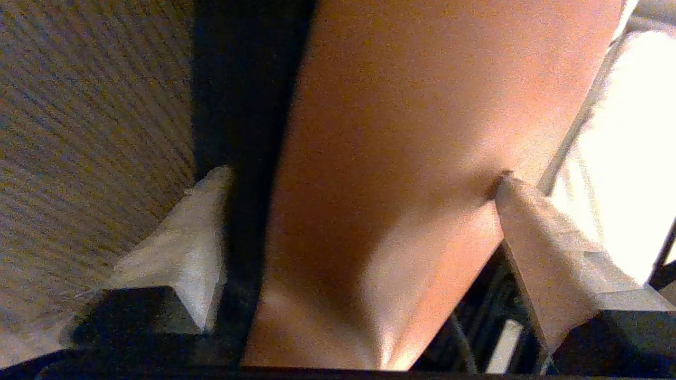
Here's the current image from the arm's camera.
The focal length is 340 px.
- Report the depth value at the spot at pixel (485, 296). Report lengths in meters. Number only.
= 0.440
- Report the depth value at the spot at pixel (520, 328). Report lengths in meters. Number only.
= 0.407
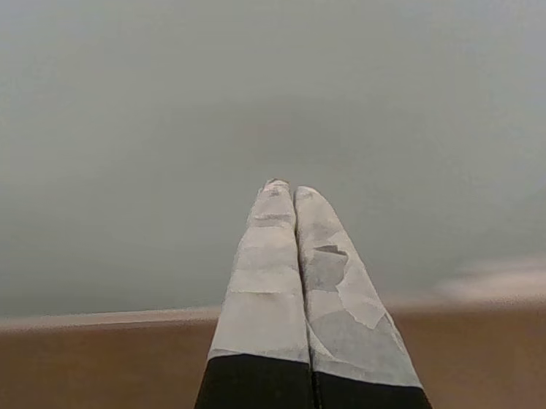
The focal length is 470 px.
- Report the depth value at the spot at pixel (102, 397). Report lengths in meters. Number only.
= 0.812
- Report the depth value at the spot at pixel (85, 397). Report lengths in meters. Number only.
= 0.810
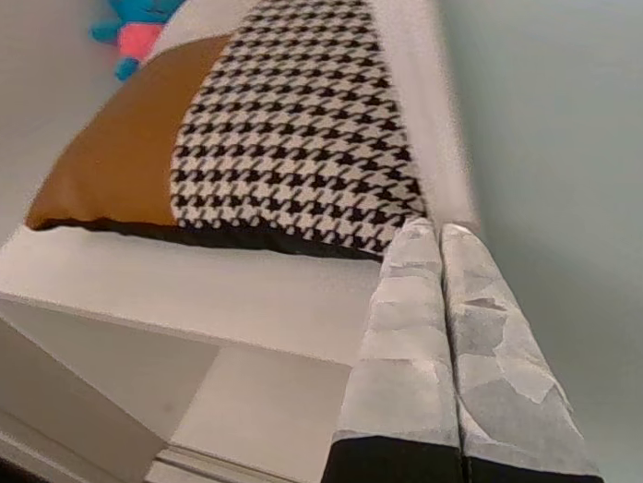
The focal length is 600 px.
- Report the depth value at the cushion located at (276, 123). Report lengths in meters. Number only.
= 0.514
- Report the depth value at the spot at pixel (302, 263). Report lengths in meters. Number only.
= 0.570
